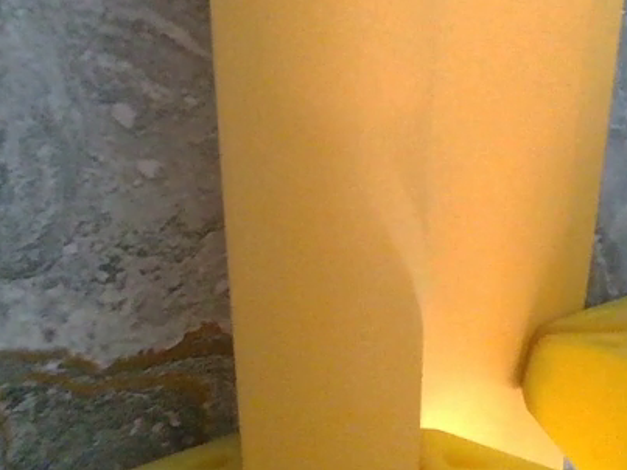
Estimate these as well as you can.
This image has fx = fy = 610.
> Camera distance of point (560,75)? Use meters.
0.104m from the camera.
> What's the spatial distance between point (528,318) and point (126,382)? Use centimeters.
I'd say 7.5cm.
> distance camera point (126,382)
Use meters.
Approximately 0.080m.
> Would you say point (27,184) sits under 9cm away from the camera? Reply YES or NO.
YES
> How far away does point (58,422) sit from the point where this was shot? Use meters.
0.076m from the camera.
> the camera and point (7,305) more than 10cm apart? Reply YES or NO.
NO
